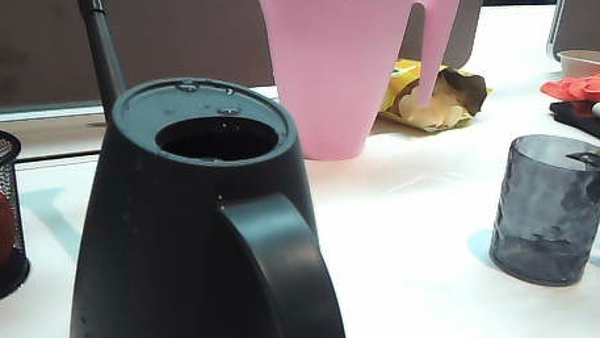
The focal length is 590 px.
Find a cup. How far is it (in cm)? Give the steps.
Location: (558, 180)
Opposite edges: (536, 283), (568, 138)
Apparent size = √((568 − 536)² + (283 − 138)²) = 148 px
True size ≈ 11.8 cm
Distance from the camera = focal length × true size ÷ apparent size = 590 × 11.8 ÷ 148 = 47.0 cm
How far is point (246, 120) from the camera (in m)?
0.268
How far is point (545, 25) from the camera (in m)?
1.627
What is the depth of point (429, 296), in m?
0.442
